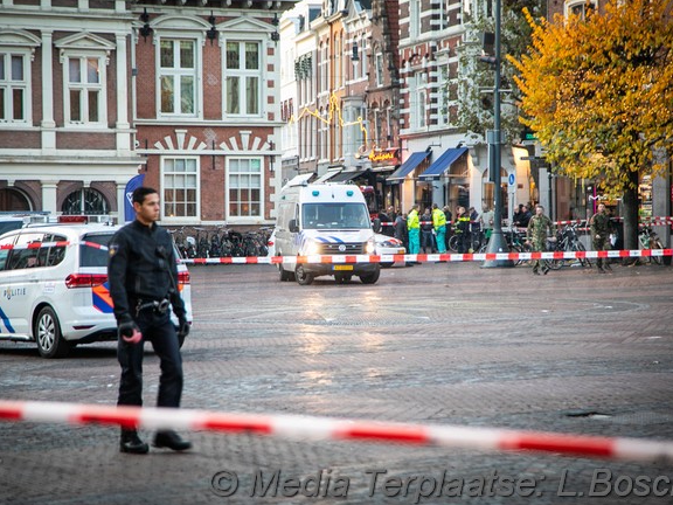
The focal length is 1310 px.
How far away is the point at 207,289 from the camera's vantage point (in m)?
30.4

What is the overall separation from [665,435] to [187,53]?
41.2m

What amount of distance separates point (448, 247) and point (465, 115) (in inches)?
194

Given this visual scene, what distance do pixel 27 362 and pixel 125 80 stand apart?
105ft

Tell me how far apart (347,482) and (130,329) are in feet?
6.47

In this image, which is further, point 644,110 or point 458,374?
point 644,110

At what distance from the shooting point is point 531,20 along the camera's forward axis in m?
37.6

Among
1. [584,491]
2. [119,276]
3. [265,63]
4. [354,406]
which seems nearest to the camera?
[584,491]

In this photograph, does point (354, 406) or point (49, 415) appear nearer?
point (49, 415)

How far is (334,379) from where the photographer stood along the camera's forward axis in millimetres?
12821

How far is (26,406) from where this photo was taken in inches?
233

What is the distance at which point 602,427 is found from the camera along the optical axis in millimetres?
9677

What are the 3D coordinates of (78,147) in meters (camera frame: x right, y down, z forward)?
(-8.96, -3.64, 45.53)

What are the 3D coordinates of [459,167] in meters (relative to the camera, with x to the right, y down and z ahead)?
(5.57, -3.83, 59.43)

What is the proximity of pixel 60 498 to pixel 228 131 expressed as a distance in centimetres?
4216

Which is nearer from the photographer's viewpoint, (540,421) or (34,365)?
(540,421)

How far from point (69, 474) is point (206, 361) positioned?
21.1 ft

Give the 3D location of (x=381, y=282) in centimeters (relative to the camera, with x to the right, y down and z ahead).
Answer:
(109, 72, 3172)

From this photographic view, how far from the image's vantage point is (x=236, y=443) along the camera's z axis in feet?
30.6

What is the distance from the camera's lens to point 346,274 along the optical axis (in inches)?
1205

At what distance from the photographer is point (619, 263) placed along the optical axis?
37.4 m

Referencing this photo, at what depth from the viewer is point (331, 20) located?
79816 mm

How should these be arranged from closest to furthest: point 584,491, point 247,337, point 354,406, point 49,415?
point 49,415 → point 584,491 → point 354,406 → point 247,337
